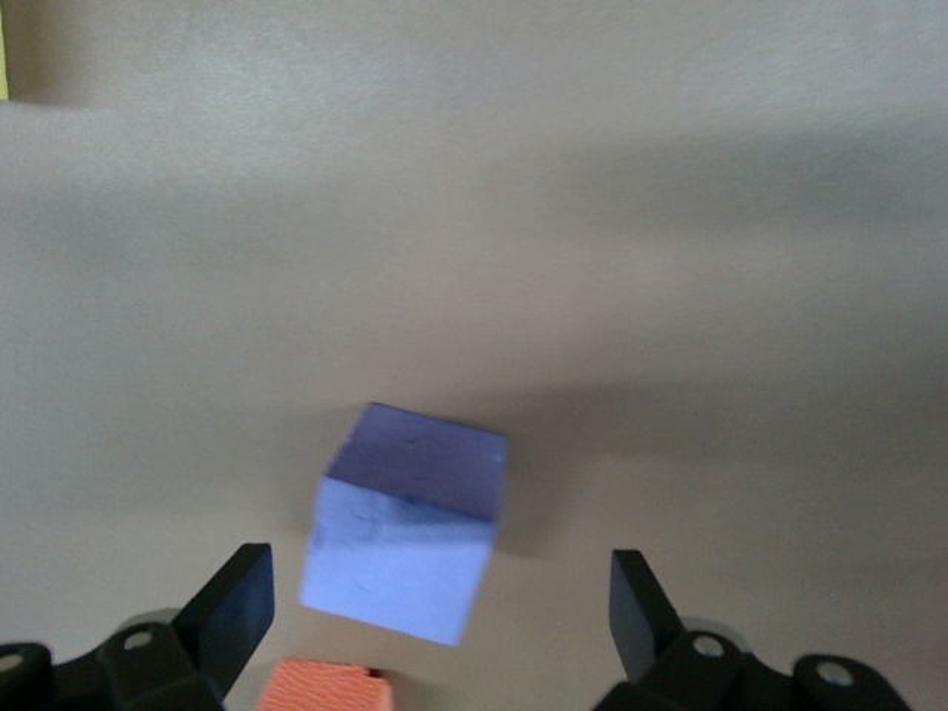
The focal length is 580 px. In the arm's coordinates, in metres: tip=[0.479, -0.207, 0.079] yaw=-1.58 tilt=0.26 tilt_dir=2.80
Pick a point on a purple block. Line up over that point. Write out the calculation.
Purple block: pixel (400, 452)
Spot straight below the gripper: (455, 519)
Error right in the image ≈ -0.023 m
Error up in the image ≈ 0.011 m
Image right, in the arm's axes = (cos(yaw), sin(yaw)) = (cos(-1.58), sin(-1.58)) = (-0.009, -1.000)
Image up, in the arm's axes = (-sin(yaw), cos(yaw)) = (1.000, -0.009)
Move = error right × image right + error up × image up = -0.023 × (-0.009, -1.000) + 0.011 × (1.000, -0.009) = (0.011, 0.023) m
Goal = tip + move = (0.479, -0.207) + (0.011, 0.023) = (0.490, -0.184) m
Length of the move = √(0.011² + 0.023²) = 0.025 m
Lined up before moving (within 0.02 m)? 0.025 ≥ 0.02, so no
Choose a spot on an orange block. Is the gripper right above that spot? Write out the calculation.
Orange block: pixel (301, 685)
Spot straight below the gripper: (455, 519)
Error right in the image ≈ -0.091 m
Error up in the image ≈ -0.138 m
Image right, in the arm's axes = (cos(yaw), sin(yaw)) = (cos(-1.58), sin(-1.58)) = (-0.009, -1.000)
Image up, in the arm's axes = (-sin(yaw), cos(yaw)) = (1.000, -0.009)
Move = error right × image right + error up × image up = -0.091 × (-0.009, -1.000) + (-0.138) × (1.000, -0.009) = (-0.137, 0.092) m
Goal = tip + move = (0.479, -0.207) + (-0.137, 0.092) = (0.342, -0.115) m
Length of the move = √((-0.137)² + 0.092²) = 0.165 m
Lined up (within 0.02 m)? 0.165 ≥ 0.02, so no
